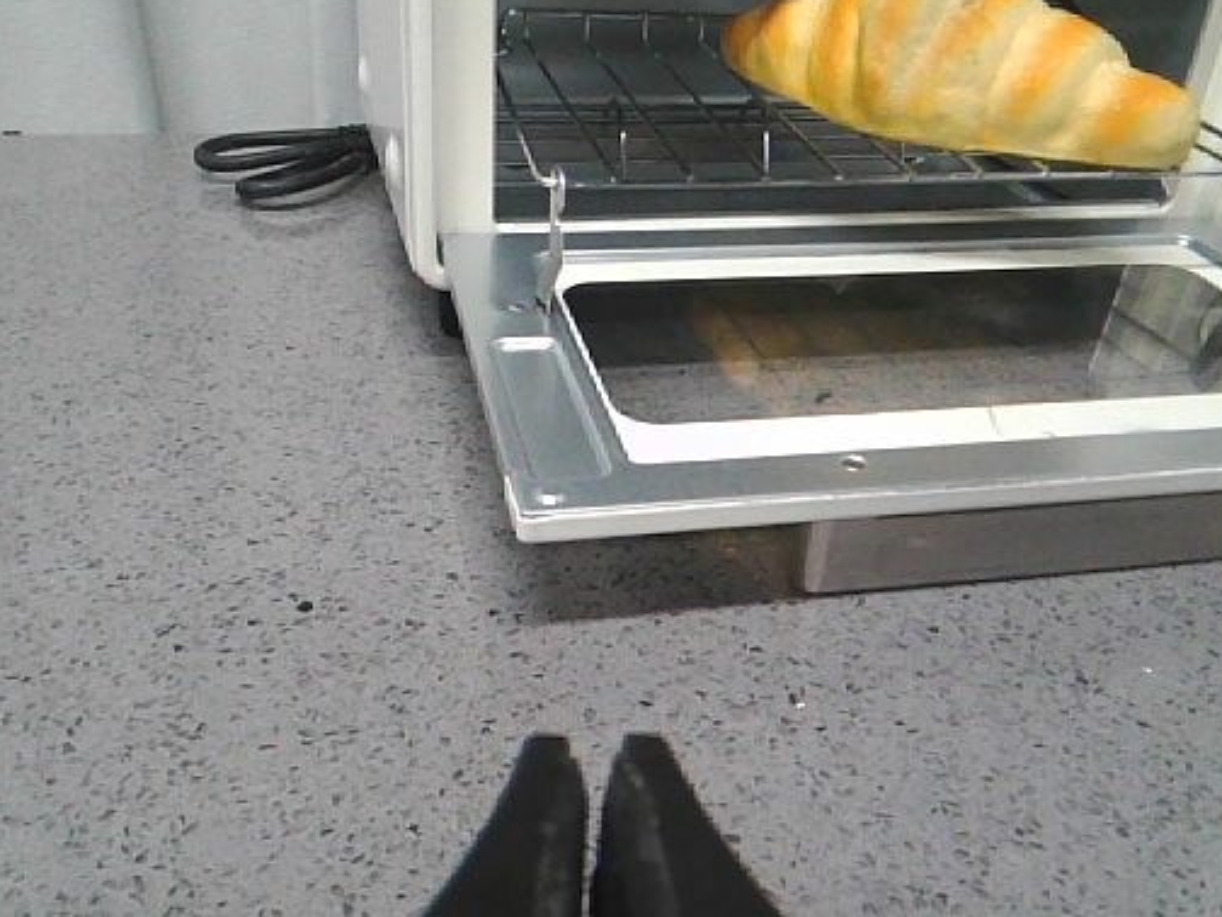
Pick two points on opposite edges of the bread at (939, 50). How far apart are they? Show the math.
Real size: about 15.0 cm
Edges: (742, 13), (1194, 99)
Size in the image = sqrt((1194 - 742)^2 + (99 - 13)^2) = 460 px
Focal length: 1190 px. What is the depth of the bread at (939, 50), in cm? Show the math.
Depth = focal length * real size / size in the image = 1190 * 15.0 / 460 = 38.8 cm
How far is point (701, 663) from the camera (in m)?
0.279
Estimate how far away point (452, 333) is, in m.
0.424
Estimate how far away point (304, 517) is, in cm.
32.3
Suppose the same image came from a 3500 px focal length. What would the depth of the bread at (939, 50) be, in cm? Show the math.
Depth = focal length * real size / size in the image = 3500 * 15.0 / 460 = 114.1 cm
